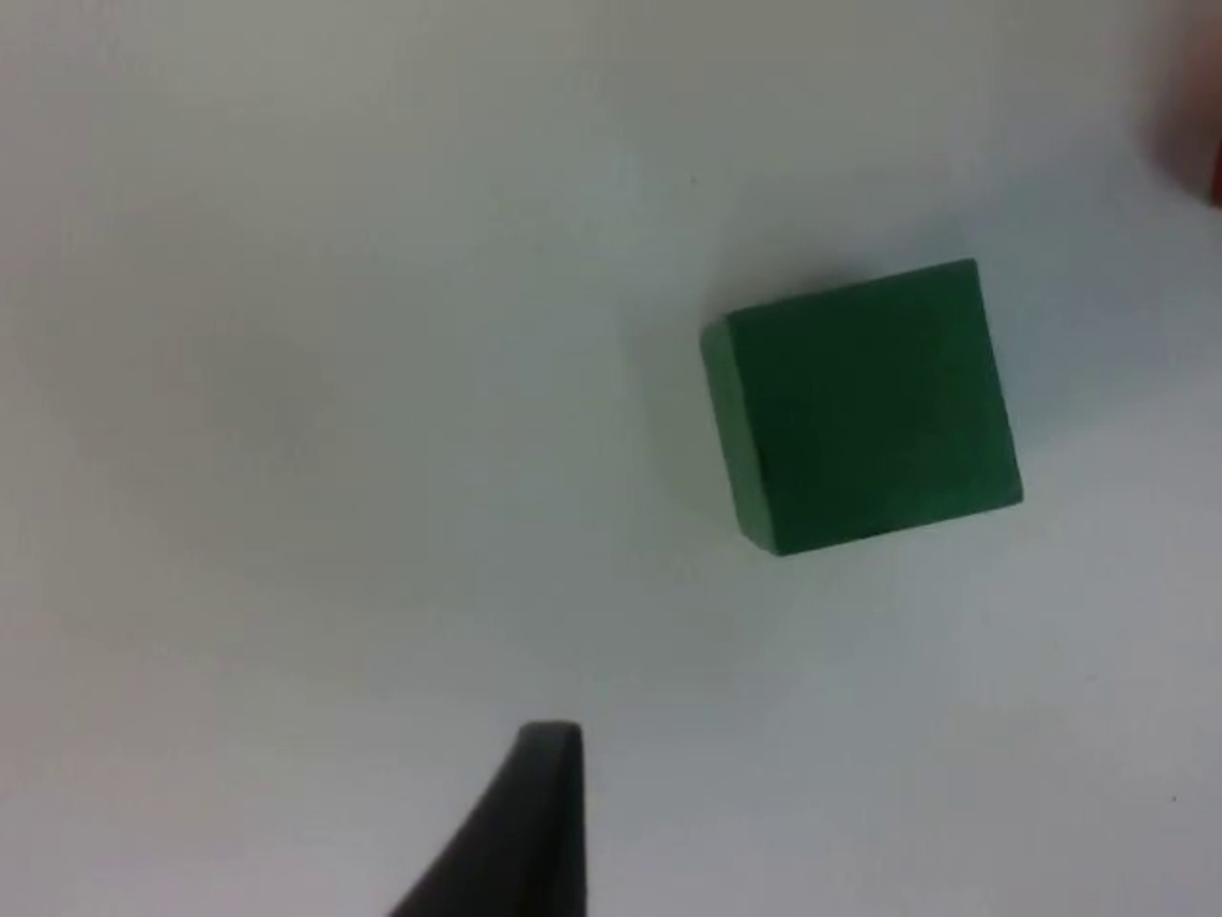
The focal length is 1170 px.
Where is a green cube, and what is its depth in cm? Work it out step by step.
Location: (860, 402)
Edges: (723, 441), (998, 380)
Span in the image = √((998 − 723)² + (441 − 380)²) = 282 px
Physical span ≈ 5.9 cm
Distance = focal length × physical span / span in the image = 1170 × 5.9 / 282 = 24.5 cm
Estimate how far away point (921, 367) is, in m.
0.23
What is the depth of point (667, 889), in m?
0.28
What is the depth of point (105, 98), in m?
0.27
